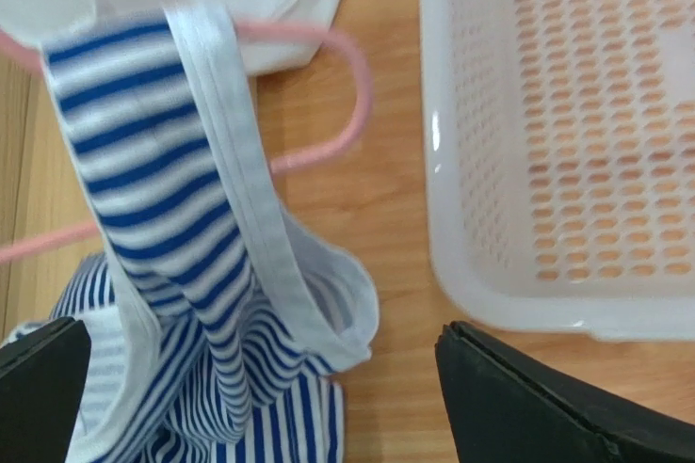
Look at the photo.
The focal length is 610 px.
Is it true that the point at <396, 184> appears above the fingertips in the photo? Yes.
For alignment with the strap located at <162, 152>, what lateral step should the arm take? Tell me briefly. Roughly 22 mm left.
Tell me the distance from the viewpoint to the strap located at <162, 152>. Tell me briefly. Roughly 139 mm from the viewpoint.
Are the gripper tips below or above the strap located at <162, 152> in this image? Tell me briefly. In the image, the gripper tips are below the strap located at <162, 152>.
